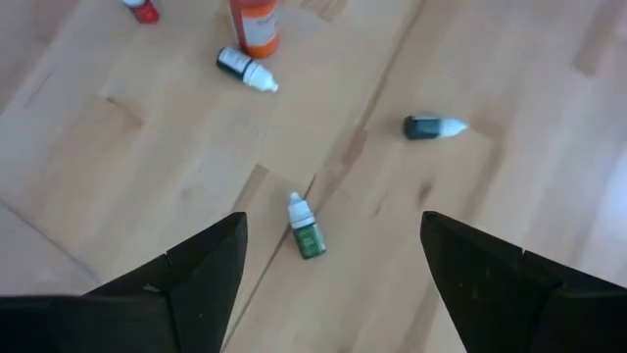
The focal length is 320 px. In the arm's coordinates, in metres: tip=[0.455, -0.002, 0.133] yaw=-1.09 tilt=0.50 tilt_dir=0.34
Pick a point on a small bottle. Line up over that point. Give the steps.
Small bottle: at (308, 234)
Where the gripper would land: (313, 224)
Error right in the image ~ -0.003 m
Error up in the image ~ -0.008 m
Image right, in the arm's axes = (cos(yaw), sin(yaw)) = (cos(-1.09), sin(-1.09)) = (0.462, -0.887)
Image up, in the arm's axes = (-sin(yaw), cos(yaw)) = (0.887, 0.462)
Move = error right * image right + error up * image up = -0.003 * (0.462, -0.887) + (-0.008) * (0.887, 0.462) = (-0.008, -0.001) m
Goal = tip + move = (0.455, -0.002) + (-0.008, -0.001) = (0.447, -0.003) m
Distance to move = sqrt((-0.008)**2 + (-0.001)**2) = 0.008 m
Lined up to begin with (within 0.02 m)? 0.008 < 0.02, so yes
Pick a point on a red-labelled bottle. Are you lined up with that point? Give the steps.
Red-labelled bottle: at (262, 30)
Where the gripper would land: (313, 224)
Error right in the image ~ -0.037 m
Error up in the image ~ 0.128 m
Image right, in the arm's axes = (cos(yaw), sin(yaw)) = (cos(-1.09), sin(-1.09)) = (0.462, -0.887)
Image up, in the arm's axes = (-sin(yaw), cos(yaw)) = (0.887, 0.462)
Move = error right * image right + error up * image up = -0.037 * (0.462, -0.887) + 0.128 * (0.887, 0.462) = (0.096, 0.092) m
Goal = tip + move = (0.455, -0.002) + (0.096, 0.092) = (0.551, 0.090) m
Distance to move = sqrt(0.096**2 + 0.092**2) = 0.133 m
Lined up (within 0.02 m)? 0.133 >= 0.02, so no
